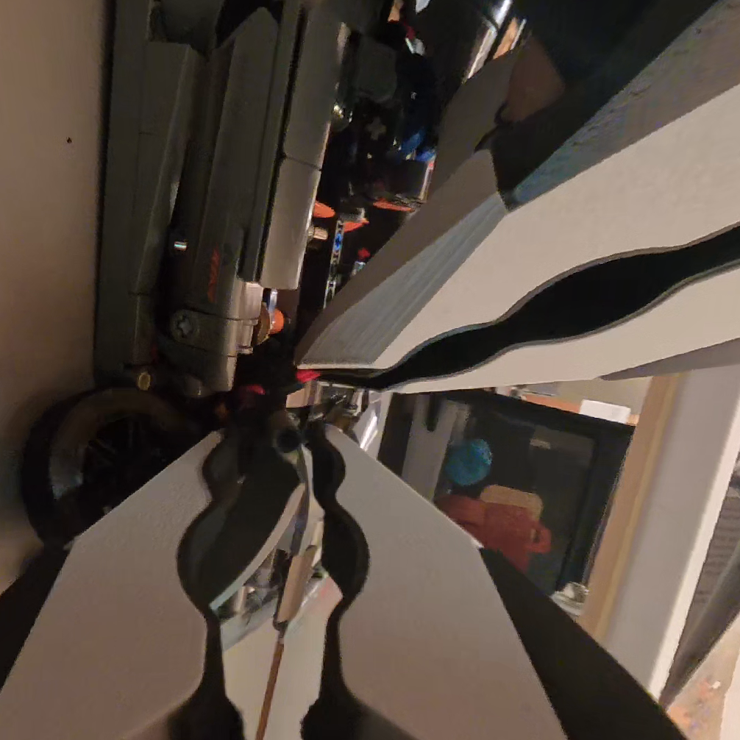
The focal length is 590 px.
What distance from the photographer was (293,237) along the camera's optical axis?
0.427 feet

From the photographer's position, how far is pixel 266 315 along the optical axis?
15.9 centimetres

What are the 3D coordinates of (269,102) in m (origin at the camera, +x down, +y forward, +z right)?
(-0.048, 0.121, -0.021)

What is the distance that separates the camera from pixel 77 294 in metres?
0.13

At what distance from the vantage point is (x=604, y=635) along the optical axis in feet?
0.86

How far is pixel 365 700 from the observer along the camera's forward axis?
6.4 centimetres

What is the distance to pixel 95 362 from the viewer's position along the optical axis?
0.14 m

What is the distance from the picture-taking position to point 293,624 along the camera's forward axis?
0.36m

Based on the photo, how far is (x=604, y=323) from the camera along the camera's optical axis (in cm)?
13.2

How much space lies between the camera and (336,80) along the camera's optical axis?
0.13m
